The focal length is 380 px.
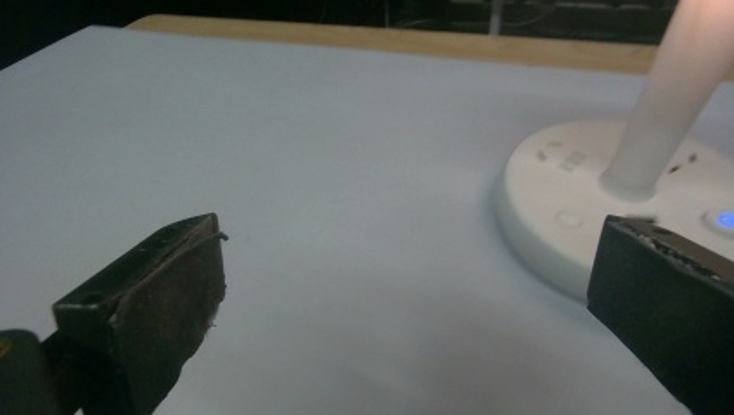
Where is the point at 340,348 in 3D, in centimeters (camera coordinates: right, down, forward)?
(-1.2, 6.7, 17.9)

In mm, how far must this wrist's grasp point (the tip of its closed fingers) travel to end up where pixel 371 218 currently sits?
119

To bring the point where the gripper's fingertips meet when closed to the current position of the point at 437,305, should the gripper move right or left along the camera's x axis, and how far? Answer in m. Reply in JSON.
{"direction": "right", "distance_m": 0.026}

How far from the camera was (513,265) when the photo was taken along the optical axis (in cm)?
19.8

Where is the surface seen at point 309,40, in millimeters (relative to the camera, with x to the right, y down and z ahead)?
(-70, -204, 459)

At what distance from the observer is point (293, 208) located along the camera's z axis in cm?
24.6

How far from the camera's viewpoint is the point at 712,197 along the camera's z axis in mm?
175

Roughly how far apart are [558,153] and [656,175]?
0.05 metres

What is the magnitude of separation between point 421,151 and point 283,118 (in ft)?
0.41

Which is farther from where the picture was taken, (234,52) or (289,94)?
(234,52)

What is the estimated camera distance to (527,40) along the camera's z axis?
0.41 m

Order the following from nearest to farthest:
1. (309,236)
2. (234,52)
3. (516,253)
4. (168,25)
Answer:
(516,253) → (309,236) → (234,52) → (168,25)

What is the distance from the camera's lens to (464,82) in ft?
1.06

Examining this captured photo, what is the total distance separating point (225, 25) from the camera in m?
0.53

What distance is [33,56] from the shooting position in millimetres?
480

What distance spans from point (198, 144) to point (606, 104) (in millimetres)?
320

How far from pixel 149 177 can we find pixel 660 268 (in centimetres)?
31.0

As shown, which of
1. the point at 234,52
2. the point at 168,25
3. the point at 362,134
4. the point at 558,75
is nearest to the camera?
the point at 362,134

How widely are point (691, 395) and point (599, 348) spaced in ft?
0.38

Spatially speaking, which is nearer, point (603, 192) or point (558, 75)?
point (603, 192)

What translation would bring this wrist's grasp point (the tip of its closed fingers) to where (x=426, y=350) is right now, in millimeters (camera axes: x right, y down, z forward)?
(19, 59, 61)

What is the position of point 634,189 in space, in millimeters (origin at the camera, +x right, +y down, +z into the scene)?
(126, -8, 176)

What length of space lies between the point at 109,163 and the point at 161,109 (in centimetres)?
7.6

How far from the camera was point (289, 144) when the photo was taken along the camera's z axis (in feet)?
0.96

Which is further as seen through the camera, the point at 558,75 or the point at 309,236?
the point at 558,75

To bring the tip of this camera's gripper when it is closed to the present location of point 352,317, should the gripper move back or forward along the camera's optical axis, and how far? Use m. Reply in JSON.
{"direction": "forward", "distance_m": 0.077}

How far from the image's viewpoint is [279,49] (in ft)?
1.35
